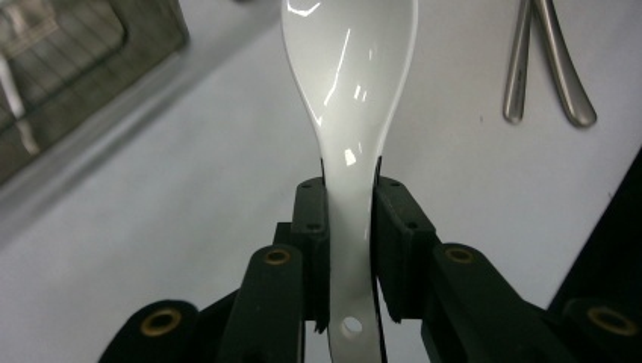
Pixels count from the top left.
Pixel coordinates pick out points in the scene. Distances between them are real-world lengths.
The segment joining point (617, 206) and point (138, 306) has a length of 28.9 cm.
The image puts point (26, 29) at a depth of 18.4 cm.
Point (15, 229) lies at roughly 16.1 cm from the camera.
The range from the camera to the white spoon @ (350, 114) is 8.3 cm.
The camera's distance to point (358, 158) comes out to 8.4 cm.
